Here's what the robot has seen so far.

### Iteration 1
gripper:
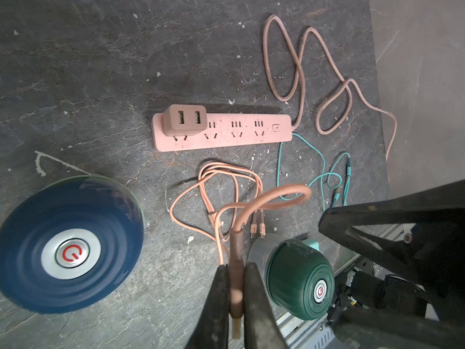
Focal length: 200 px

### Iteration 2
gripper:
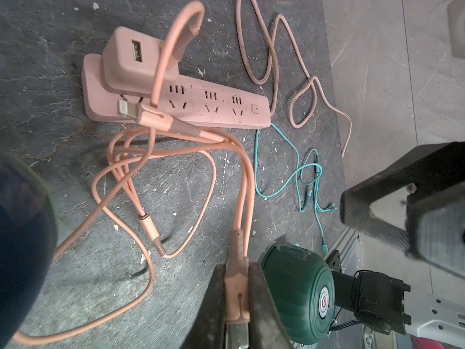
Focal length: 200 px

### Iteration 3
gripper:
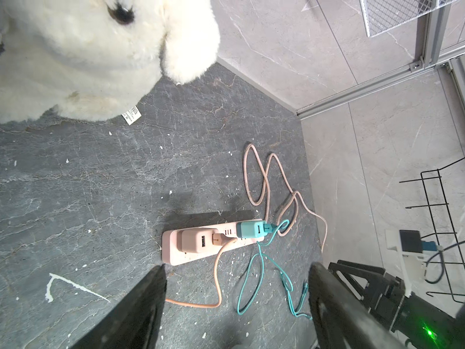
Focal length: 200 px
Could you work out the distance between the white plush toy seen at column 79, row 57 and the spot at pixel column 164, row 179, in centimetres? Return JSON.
{"answer_cm": 20.8}
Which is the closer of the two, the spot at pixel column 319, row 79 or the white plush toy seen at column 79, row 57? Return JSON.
{"answer": "white plush toy seen at column 79, row 57"}
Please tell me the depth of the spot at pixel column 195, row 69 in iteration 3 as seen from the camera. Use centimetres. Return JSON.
{"answer_cm": 17.2}
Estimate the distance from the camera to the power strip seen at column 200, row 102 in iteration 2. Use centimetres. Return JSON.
{"answer_cm": 20.8}
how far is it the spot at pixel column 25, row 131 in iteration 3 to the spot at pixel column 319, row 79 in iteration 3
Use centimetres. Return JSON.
{"answer_cm": 71.4}
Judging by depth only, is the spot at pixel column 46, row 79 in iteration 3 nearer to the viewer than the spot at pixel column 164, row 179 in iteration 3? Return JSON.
{"answer": true}
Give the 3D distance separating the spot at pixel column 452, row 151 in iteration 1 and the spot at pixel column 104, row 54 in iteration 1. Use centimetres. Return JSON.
{"answer_cm": 78.7}
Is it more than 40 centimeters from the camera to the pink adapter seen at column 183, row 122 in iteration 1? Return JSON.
{"answer": false}
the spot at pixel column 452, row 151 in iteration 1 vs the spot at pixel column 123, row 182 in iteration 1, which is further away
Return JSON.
{"answer": "spot at pixel column 452, row 151 in iteration 1"}
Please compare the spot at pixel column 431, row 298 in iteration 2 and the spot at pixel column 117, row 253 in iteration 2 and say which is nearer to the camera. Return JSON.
{"answer": "spot at pixel column 117, row 253 in iteration 2"}
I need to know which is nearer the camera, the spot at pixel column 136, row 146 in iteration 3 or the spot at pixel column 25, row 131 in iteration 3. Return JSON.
{"answer": "spot at pixel column 25, row 131 in iteration 3"}
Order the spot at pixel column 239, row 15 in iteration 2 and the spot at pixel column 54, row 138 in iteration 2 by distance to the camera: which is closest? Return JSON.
{"answer": "spot at pixel column 54, row 138 in iteration 2"}
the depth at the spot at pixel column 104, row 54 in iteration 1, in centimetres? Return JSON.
{"answer_cm": 22.8}
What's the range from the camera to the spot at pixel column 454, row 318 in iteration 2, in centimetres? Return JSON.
{"answer_cm": 29.3}
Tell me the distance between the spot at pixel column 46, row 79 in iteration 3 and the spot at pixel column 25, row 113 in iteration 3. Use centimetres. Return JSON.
{"answer_cm": 5.3}
